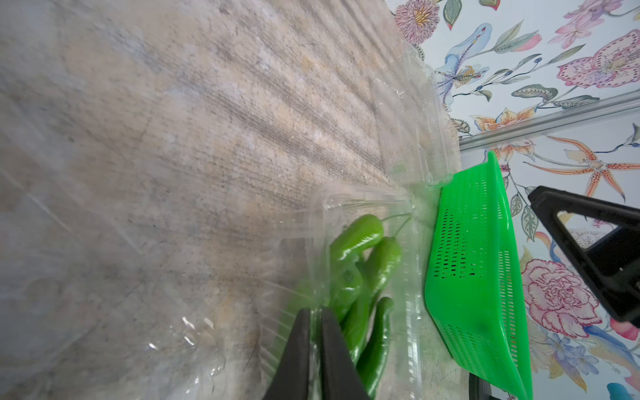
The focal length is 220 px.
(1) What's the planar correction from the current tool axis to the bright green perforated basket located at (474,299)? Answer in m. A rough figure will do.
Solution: Right: 0.19 meters, down: 0.14 meters
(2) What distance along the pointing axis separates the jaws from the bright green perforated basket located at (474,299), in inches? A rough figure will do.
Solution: 5 inches
